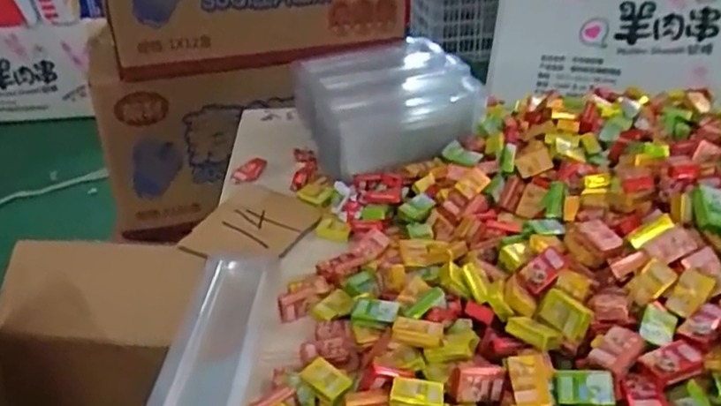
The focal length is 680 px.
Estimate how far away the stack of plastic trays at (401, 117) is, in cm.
61.3
